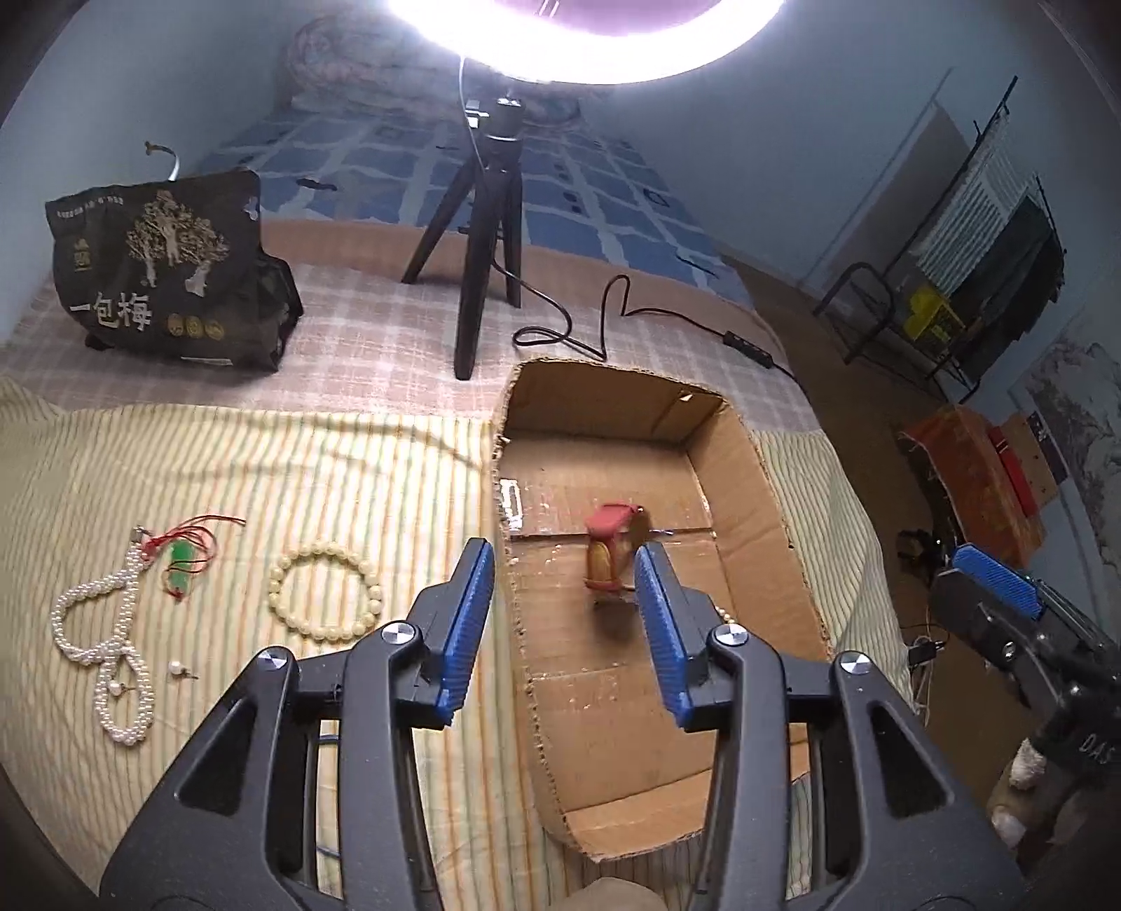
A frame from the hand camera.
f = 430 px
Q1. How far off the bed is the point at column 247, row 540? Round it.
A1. 0.00 m

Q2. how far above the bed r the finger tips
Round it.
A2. 0.11 m

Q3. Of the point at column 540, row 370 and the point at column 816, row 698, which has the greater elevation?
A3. the point at column 816, row 698

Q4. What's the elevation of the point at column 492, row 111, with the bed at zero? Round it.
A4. 0.18 m

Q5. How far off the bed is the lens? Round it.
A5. 0.23 m

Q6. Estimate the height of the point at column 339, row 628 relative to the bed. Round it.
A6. 0.00 m

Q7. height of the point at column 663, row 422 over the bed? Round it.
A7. 0.03 m

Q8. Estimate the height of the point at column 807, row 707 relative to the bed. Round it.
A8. 0.17 m

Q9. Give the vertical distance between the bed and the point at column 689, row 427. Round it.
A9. 0.03 m

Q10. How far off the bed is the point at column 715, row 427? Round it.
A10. 0.04 m

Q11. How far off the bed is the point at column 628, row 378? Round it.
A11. 0.06 m

